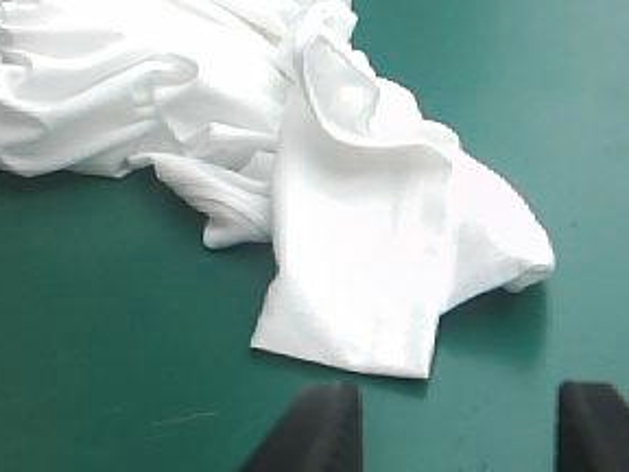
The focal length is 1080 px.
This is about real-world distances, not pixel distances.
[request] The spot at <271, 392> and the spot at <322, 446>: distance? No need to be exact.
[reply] Approximately 28 centimeters.
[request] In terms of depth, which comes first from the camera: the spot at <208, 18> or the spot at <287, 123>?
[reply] The spot at <287, 123>.
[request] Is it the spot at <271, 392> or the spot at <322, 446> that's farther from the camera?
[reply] The spot at <271, 392>.
